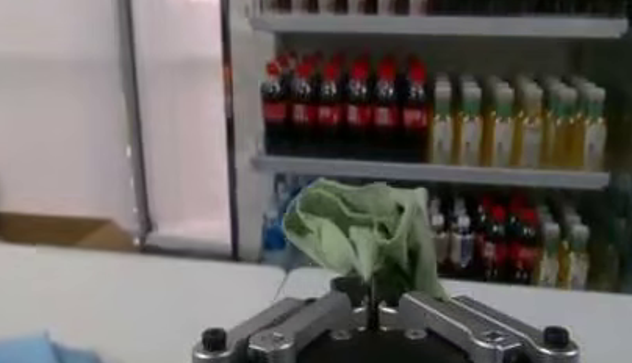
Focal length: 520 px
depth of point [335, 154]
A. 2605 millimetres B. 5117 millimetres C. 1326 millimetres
C.
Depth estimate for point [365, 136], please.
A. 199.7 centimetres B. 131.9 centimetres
B.
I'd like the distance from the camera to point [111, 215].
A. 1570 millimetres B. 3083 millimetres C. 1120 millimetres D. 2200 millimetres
D.
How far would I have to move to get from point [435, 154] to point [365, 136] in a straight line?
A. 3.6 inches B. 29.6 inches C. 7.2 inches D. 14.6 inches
C.
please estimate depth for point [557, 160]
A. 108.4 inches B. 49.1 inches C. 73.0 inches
B.
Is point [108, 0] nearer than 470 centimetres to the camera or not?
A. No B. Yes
B.
